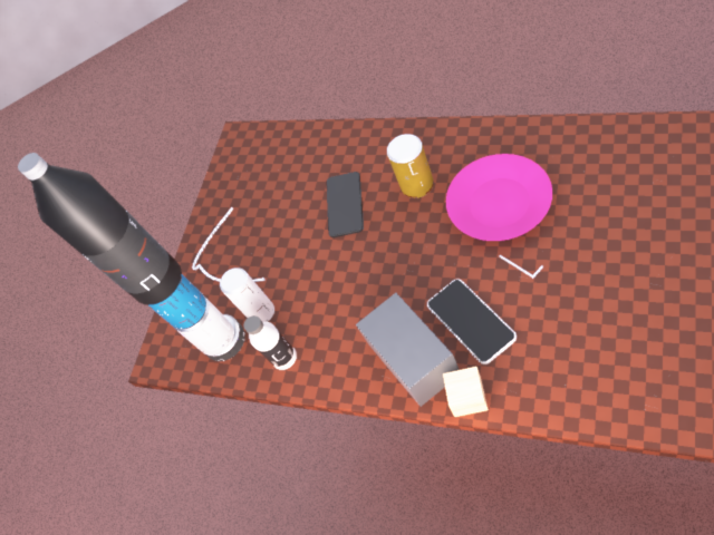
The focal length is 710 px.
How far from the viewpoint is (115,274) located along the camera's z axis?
104.0 centimetres

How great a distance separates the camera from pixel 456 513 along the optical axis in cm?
193.0

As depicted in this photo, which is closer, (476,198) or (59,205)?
(59,205)

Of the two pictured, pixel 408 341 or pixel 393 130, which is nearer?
pixel 408 341

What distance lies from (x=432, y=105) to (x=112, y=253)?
1.89 metres

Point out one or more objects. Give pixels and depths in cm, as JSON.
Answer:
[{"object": "phone", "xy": [345, 204], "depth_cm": 142.8}, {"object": "bottle", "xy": [102, 230], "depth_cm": 96.3}, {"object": "plate", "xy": [499, 197], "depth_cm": 133.8}, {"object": "box", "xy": [407, 348], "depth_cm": 114.7}]

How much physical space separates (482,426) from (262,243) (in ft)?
1.92

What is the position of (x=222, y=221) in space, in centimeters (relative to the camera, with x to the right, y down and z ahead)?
(-28.3, -9.8, 150.5)

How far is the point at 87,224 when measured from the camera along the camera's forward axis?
94.3cm

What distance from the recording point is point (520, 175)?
1.34 meters

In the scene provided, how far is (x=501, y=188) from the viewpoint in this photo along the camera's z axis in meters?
1.35

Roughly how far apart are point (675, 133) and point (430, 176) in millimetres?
452

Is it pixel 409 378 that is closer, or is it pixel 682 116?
pixel 409 378

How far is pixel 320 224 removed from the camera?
1431mm

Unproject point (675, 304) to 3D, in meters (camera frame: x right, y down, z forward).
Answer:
(0.512, 0.060, 1.148)

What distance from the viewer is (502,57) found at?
8.841 ft

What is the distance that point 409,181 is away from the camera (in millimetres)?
1344

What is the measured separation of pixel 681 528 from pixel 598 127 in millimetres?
1055
